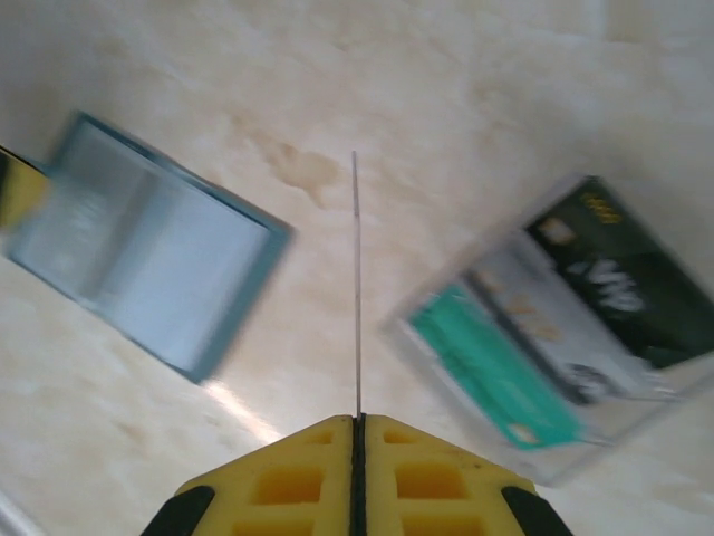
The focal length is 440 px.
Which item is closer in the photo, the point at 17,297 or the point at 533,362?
the point at 533,362

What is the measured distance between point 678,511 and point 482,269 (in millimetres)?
175

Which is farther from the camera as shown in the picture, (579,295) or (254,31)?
(254,31)

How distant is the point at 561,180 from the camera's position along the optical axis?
243 millimetres

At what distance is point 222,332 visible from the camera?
25.3 centimetres

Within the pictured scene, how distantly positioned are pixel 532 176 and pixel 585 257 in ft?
0.234

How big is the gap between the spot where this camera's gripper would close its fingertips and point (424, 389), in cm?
16.1

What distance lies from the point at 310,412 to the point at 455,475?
0.651 ft

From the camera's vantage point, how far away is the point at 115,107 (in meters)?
0.272

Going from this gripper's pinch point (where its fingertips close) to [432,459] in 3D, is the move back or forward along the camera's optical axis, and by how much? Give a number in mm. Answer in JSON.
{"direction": "back", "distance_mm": 22}

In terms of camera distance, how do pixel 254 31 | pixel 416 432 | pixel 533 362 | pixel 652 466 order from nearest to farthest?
pixel 416 432
pixel 533 362
pixel 652 466
pixel 254 31

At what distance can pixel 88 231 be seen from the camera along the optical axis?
0.861 feet

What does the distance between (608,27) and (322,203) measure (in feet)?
0.615

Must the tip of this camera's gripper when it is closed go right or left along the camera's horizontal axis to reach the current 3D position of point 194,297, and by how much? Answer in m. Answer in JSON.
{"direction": "left", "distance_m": 0.095}

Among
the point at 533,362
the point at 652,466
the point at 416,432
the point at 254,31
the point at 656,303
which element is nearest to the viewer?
the point at 416,432

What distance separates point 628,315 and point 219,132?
239 mm

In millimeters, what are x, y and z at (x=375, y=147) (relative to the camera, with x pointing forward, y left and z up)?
(254, -11, 72)

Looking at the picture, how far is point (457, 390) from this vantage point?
0.231m

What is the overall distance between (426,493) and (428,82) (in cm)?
23.4

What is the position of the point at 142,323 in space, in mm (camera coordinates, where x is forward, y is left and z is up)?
(258, 127, -30)

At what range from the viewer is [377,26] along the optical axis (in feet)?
0.839

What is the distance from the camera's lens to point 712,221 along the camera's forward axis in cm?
23.4

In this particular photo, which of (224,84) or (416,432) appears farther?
(224,84)

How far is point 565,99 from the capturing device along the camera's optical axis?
0.800ft

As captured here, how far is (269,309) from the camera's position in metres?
0.259

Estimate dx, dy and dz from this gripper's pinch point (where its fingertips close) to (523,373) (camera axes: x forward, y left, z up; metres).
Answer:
(0.105, -0.075, -0.010)

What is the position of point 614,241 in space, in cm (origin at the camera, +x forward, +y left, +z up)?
(18.1, -10.7, 1.3)
